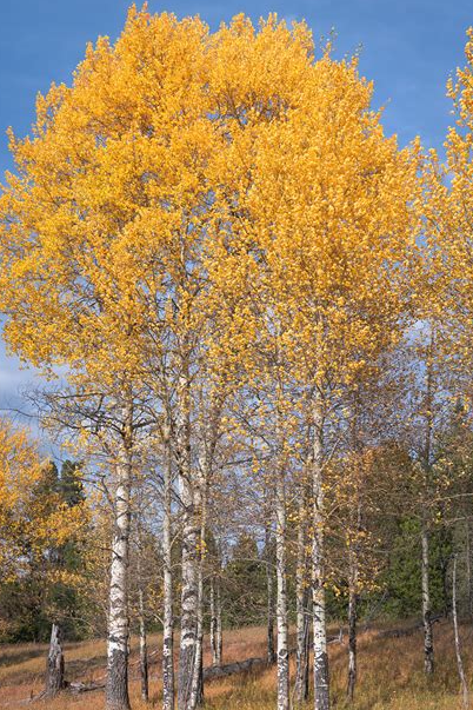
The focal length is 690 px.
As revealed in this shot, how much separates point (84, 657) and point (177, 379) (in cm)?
2740

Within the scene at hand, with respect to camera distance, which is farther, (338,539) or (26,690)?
(26,690)

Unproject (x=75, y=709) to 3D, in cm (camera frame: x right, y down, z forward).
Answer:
(-441, 972, 1875)

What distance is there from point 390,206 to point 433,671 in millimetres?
11879

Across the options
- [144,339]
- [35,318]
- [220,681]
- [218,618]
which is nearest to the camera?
[144,339]

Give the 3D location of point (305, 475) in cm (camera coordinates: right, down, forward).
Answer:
(126, 221, 1266)

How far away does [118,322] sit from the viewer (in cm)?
1422

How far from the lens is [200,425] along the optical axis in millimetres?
13885

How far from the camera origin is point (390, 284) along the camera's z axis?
14166 mm

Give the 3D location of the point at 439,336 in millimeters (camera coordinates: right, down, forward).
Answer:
(4066, -378, 13846)

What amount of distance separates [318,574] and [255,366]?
13.1 feet

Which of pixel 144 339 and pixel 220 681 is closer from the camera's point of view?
pixel 144 339

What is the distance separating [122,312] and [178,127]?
5.44 m

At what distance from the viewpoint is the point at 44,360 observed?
16291mm

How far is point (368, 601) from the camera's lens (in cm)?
3540

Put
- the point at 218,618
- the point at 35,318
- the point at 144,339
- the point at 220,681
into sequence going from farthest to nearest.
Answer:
the point at 218,618, the point at 220,681, the point at 35,318, the point at 144,339

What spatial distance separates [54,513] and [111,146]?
16.7 m

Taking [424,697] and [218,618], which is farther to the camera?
[218,618]

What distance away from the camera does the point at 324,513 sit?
12293 millimetres

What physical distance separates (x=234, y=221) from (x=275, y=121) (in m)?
2.46

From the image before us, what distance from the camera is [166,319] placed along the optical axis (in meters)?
13.5

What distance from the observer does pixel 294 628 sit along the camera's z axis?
120 feet

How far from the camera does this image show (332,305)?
43.7 ft
